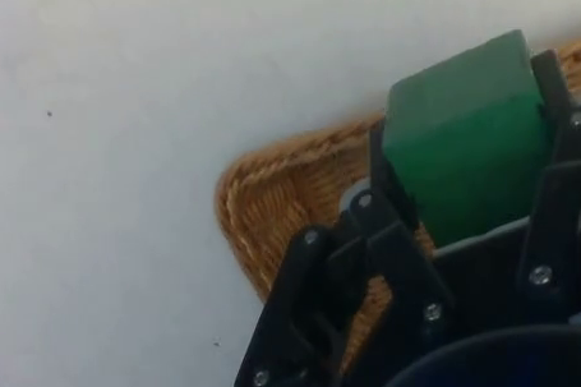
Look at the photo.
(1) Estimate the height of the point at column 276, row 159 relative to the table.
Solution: 6.5 centimetres
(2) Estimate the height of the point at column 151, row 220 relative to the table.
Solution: 0.0 centimetres
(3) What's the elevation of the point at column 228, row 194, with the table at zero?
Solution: 6.8 centimetres
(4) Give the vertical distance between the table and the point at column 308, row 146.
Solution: 6.5 centimetres
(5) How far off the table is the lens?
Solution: 41.9 centimetres
